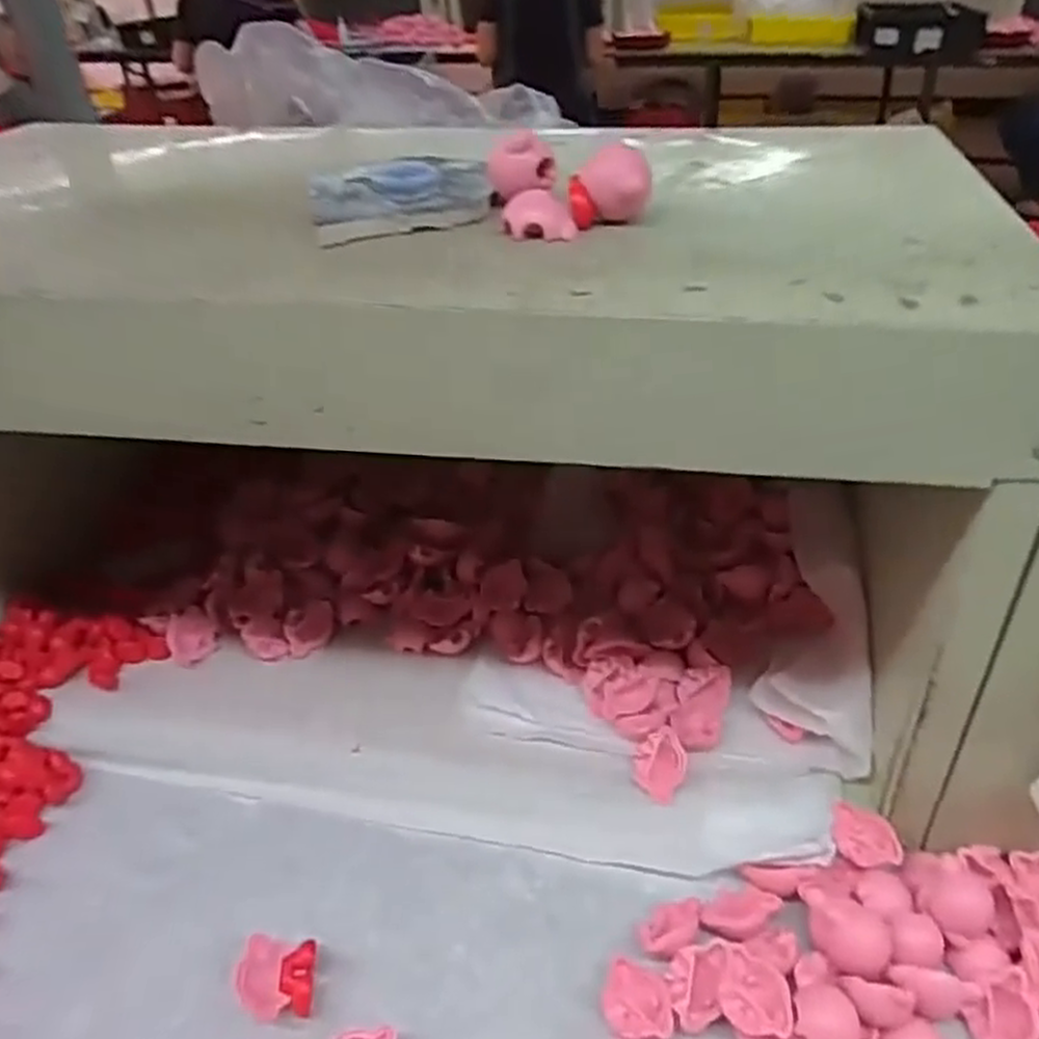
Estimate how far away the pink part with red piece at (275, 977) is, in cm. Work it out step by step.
Opposite edges: (270, 936), (270, 1021)
True size ~ 3.9 cm
Size in pixels = 1021 - 936 = 85 px
Focal length ~ 800 px
Distance = focal length * true size / size in pixels = 800 * 3.9 / 85 = 36.7 cm
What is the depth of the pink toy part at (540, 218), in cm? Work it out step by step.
Opposite edges: (501, 217), (572, 217)
True size ~ 2.8 cm
Size in pixels = 572 - 501 = 71 px
Distance = focal length * true size / size in pixels = 800 * 2.8 / 71 = 31.5 cm
